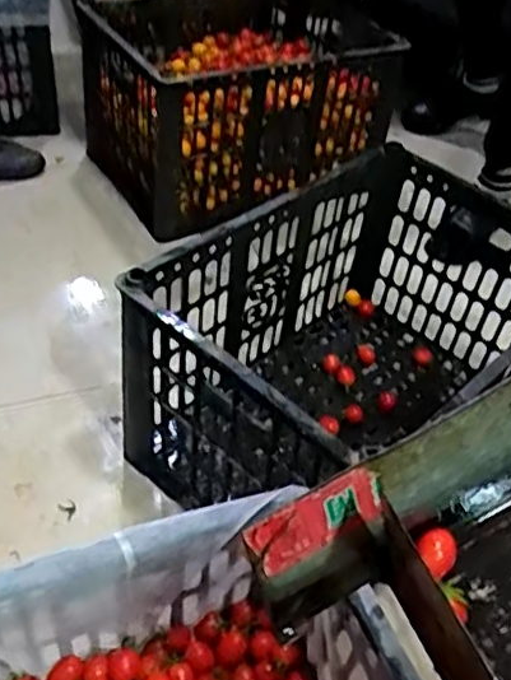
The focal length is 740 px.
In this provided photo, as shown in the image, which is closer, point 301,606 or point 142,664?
point 301,606

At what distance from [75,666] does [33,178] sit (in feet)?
3.26

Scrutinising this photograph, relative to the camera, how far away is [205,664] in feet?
2.06

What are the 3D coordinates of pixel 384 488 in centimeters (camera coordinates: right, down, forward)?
(6.9, 8.0, 39.1)

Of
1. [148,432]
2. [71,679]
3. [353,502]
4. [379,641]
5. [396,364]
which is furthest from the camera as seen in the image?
[396,364]

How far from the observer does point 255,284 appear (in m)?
0.93

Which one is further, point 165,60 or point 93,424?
point 165,60

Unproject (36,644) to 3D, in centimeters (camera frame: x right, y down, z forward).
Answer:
(-16.9, 23.6, 56.1)

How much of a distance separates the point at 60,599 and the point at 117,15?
109.9 centimetres

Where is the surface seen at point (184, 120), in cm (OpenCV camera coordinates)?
(-11.1, -34.1, 115.3)

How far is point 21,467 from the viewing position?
3.144 ft

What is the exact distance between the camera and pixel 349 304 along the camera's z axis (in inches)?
45.05

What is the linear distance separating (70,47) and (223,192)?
2.282 ft

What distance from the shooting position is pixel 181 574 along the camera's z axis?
58.1cm

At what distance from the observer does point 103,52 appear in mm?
1199

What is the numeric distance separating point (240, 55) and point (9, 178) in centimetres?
47.2

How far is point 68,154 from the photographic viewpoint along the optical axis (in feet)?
4.62

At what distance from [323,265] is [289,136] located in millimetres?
339

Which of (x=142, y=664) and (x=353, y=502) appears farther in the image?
(x=142, y=664)

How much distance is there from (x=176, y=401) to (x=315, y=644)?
34.9 centimetres

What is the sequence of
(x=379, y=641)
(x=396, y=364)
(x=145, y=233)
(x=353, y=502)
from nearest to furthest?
(x=353, y=502) → (x=379, y=641) → (x=396, y=364) → (x=145, y=233)

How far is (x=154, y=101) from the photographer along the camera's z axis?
1.16 metres

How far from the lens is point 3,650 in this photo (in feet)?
1.77
